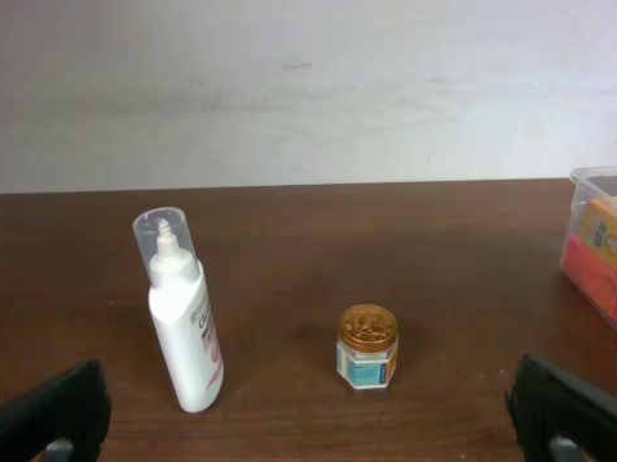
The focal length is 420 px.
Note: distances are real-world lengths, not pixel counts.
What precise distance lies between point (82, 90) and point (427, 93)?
473mm

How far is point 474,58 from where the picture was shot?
0.538 metres

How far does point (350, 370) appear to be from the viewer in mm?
293

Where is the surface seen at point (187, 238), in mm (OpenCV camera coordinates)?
(-73, 4, 252)

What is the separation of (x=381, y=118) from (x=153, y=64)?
0.316 m

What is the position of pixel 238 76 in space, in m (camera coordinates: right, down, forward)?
(-0.094, -0.208, 0.560)

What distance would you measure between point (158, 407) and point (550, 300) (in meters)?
0.343

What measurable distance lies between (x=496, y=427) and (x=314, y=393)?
0.124 meters

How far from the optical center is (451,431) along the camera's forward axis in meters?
0.269

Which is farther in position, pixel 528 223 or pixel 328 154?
pixel 328 154

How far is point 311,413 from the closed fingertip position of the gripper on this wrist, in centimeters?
21.3

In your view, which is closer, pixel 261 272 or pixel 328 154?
pixel 261 272

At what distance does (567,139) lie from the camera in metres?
0.587

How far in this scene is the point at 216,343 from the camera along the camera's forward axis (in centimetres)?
28.7

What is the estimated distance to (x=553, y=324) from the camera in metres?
0.350

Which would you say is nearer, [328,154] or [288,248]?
[288,248]

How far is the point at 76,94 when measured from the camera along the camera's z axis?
579mm

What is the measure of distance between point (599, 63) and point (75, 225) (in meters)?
0.723

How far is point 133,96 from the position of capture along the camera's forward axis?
0.578 meters

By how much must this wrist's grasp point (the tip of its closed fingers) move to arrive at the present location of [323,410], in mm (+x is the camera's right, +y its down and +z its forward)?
(10, 91, 193)

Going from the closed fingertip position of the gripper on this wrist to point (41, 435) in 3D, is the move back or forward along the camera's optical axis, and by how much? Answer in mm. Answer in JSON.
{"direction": "back", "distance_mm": 22}

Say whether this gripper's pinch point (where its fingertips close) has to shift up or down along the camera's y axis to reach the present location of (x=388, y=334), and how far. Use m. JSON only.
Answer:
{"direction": "down", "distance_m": 0.036}

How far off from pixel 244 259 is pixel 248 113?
9.11 inches

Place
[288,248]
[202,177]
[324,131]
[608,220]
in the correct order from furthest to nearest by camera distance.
[202,177]
[324,131]
[288,248]
[608,220]

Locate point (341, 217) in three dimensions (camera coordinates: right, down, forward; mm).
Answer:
(42, -17, 536)

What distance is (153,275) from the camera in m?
0.245

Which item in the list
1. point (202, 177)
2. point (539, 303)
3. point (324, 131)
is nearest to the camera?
point (539, 303)
